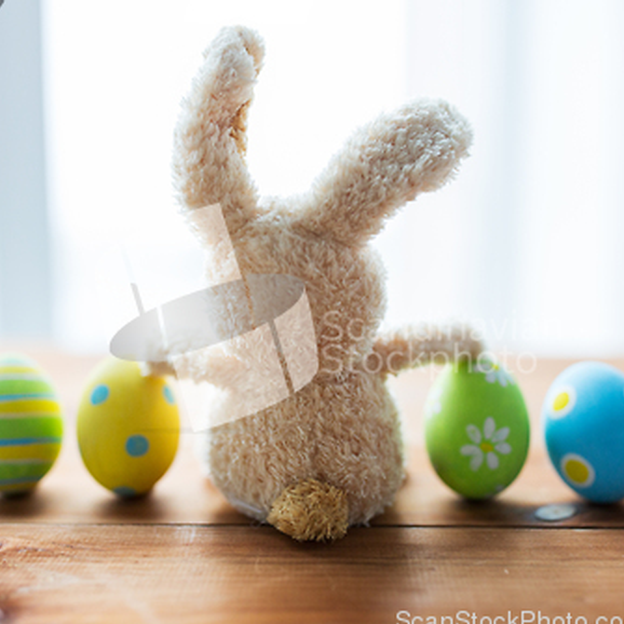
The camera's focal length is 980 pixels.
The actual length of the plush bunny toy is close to 19 centimetres.
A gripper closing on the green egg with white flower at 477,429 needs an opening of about 4 centimetres.
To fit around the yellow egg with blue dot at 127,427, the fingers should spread 4 centimetres.
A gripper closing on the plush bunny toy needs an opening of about 12 centimetres.
